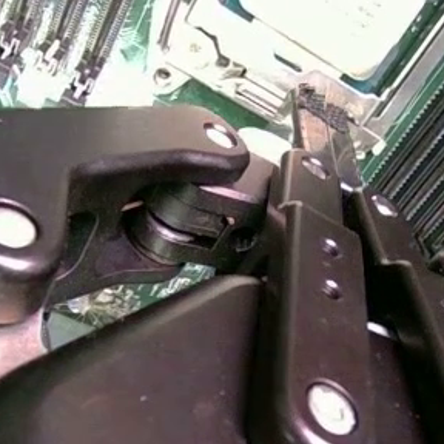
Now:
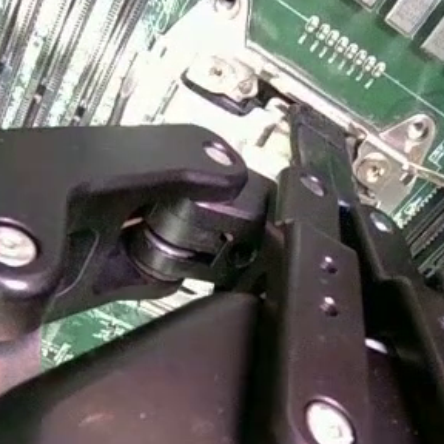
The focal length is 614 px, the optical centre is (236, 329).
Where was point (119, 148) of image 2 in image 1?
moved
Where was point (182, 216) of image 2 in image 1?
moved
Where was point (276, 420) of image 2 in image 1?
on the gripper
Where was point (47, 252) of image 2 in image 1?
on the gripper
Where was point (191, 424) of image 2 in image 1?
moved
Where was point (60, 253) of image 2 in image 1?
on the gripper
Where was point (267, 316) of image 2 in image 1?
on the gripper
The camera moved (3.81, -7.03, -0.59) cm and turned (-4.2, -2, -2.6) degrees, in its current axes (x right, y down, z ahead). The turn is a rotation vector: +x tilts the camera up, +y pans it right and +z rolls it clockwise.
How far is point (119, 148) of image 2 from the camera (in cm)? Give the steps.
In image 1: it moved, so can't triangulate
Depth by eye ≈ 10.9 cm
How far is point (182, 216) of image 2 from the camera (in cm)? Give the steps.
In image 1: it moved, so can't triangulate
Depth by eye ≈ 12.3 cm
